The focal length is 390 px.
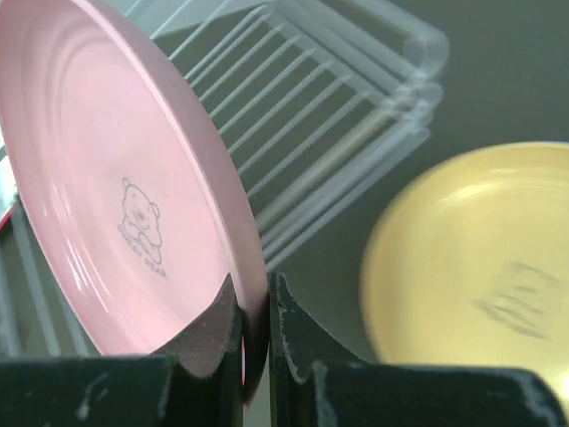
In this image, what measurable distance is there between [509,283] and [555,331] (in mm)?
38

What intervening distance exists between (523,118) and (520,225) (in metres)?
0.102

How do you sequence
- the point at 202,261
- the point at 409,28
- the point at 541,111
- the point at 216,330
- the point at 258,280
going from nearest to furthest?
the point at 216,330
the point at 258,280
the point at 202,261
the point at 541,111
the point at 409,28

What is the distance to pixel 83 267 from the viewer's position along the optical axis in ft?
0.747

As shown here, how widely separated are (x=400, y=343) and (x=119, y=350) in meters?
0.185

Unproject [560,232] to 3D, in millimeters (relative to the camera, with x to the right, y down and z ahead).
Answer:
(187, 13, 271)

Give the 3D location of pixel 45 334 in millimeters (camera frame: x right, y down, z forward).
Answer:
(-289, 145, 456)

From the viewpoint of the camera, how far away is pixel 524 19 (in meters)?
0.356

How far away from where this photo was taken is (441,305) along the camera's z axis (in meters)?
0.283

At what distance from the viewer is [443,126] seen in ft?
1.153

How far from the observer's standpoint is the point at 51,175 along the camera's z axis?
21.6 centimetres

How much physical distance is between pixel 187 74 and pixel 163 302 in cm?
38.6

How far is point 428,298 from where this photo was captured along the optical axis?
0.943 feet

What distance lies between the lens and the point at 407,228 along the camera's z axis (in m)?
0.299

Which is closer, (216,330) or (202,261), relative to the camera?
(216,330)

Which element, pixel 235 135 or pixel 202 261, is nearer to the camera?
pixel 202 261

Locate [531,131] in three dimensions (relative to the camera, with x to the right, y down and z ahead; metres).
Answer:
(0.197, -0.066, 0.321)

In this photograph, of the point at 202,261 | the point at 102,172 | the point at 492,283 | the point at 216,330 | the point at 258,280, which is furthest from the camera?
the point at 492,283

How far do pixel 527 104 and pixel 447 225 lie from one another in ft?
0.424

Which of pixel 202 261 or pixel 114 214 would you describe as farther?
pixel 114 214

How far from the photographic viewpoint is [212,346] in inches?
3.12

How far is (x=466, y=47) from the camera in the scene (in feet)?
1.209

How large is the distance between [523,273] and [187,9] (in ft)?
1.661
